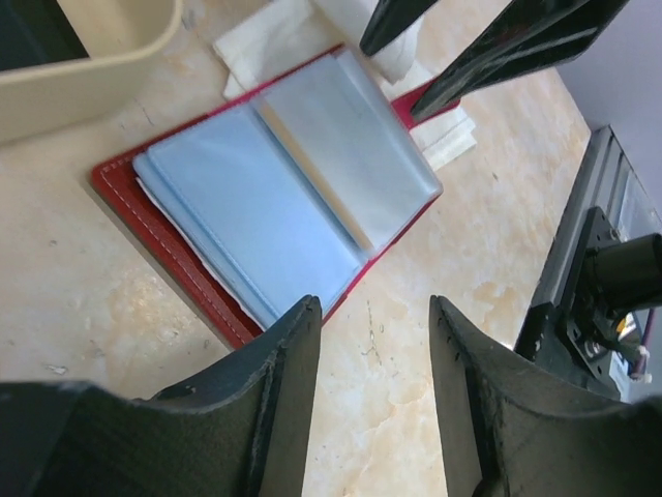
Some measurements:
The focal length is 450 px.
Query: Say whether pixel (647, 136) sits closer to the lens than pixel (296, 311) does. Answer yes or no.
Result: No
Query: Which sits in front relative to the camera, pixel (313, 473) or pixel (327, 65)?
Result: pixel (313, 473)
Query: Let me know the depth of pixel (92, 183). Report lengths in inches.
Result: 6.5
